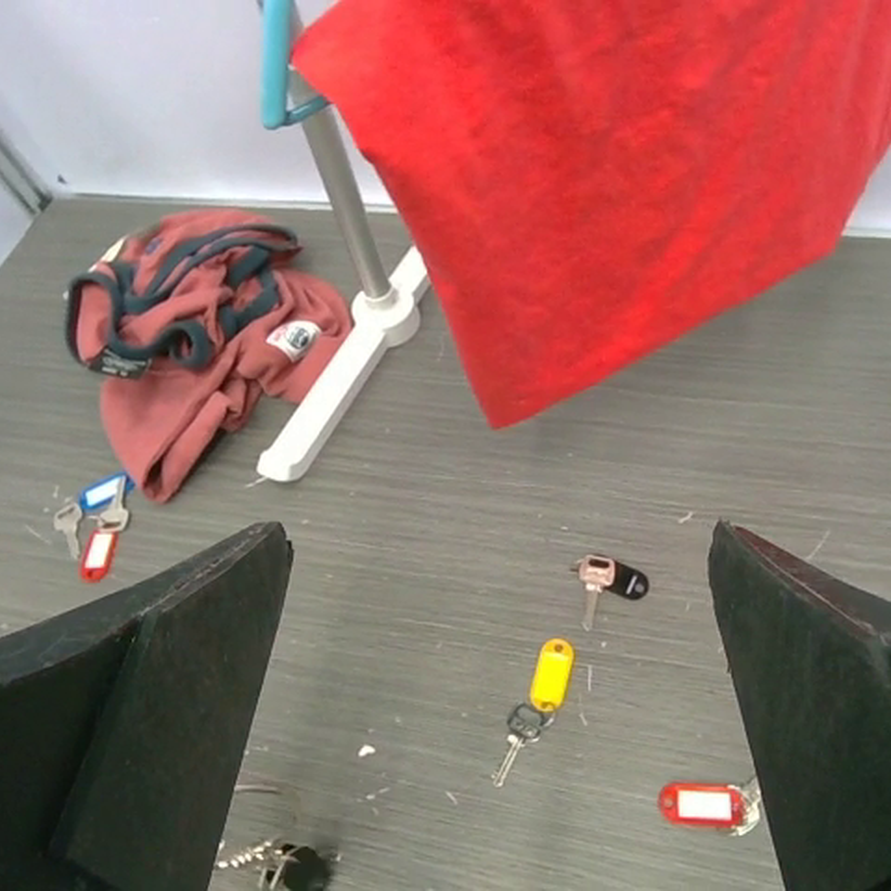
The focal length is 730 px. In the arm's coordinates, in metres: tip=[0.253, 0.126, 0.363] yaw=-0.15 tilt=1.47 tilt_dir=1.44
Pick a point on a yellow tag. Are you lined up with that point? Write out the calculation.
Yellow tag: at (555, 663)
Spot straight below the gripper: (586, 810)
Gap right in the picture ≈ -0.015 m
Gap up in the picture ≈ 0.088 m
Picture right, in the arm's axes = (cos(yaw), sin(yaw)) = (cos(-0.15), sin(-0.15)) = (0.989, -0.149)
Picture up, in the arm's axes = (-sin(yaw), cos(yaw)) = (0.149, 0.989)
Move = gap right · picture right + gap up · picture up = -0.015 · (0.989, -0.149) + 0.088 · (0.149, 0.989) = (-0.002, 0.089) m
New position = tip + move = (0.253, 0.126) + (-0.002, 0.089) = (0.251, 0.215) m
Distance to move = √((-0.002)² + 0.089²) = 0.089 m
Lined up (within 0.02 m)? 0.089 ≥ 0.02, so no
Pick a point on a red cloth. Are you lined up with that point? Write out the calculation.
Red cloth: at (604, 167)
Spot straight below the gripper: (586, 810)
Gap right in the picture ≈ 0.036 m
Gap up in the picture ≈ 0.222 m
Picture right, in the arm's axes = (cos(yaw), sin(yaw)) = (cos(-0.15), sin(-0.15)) = (0.989, -0.149)
Picture up, in the arm's axes = (-sin(yaw), cos(yaw)) = (0.149, 0.989)
Move = gap right · picture right + gap up · picture up = 0.036 · (0.989, -0.149) + 0.222 · (0.149, 0.989) = (0.069, 0.214) m
New position = tip + move = (0.253, 0.126) + (0.069, 0.214) = (0.322, 0.340) m
Distance to move = √(0.069² + 0.214²) = 0.225 m
Lined up (within 0.02 m)? 0.225 ≥ 0.02, so no
